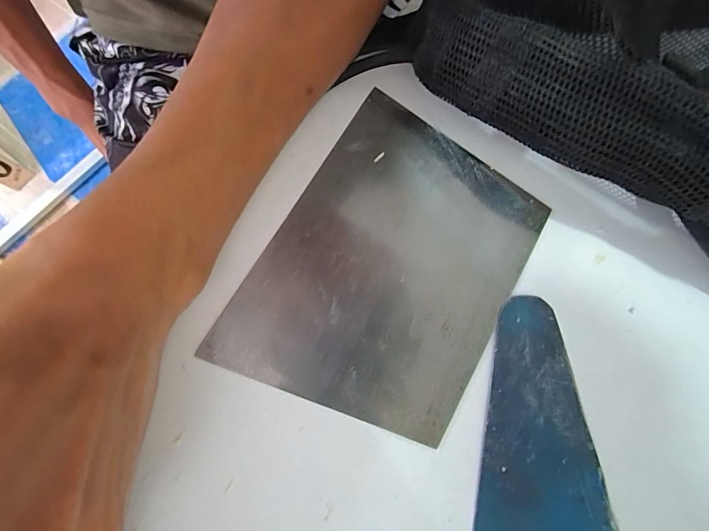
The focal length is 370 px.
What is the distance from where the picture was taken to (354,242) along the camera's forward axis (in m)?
0.159

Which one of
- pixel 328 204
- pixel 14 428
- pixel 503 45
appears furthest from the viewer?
pixel 328 204

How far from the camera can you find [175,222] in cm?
12.4

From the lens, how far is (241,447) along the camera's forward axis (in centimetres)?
14.0

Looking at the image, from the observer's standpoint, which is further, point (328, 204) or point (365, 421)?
point (328, 204)

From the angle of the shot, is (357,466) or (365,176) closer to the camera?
(357,466)

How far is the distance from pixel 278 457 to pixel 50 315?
89 millimetres

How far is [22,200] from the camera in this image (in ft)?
3.530

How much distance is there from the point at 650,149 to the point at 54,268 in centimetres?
18.7

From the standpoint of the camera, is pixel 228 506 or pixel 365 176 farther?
pixel 365 176

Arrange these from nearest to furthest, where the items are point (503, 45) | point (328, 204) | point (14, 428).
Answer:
1. point (14, 428)
2. point (503, 45)
3. point (328, 204)

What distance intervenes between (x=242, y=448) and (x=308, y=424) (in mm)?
26

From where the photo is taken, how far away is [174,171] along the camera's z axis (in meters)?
0.120

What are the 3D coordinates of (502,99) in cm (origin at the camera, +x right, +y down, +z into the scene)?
(5.5, -6.2, 13.8)

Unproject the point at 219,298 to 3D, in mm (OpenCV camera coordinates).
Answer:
(-56, 14, 154)

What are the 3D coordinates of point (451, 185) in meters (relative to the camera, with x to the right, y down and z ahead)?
(0.044, -0.036, 0.166)

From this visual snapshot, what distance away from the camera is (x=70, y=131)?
1.110 meters

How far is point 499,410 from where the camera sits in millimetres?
139

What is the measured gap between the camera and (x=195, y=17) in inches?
11.83

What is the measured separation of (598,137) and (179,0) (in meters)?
0.329

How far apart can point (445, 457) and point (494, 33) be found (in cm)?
15.6

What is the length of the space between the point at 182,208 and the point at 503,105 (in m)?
0.122

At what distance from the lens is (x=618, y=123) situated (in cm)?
12.0
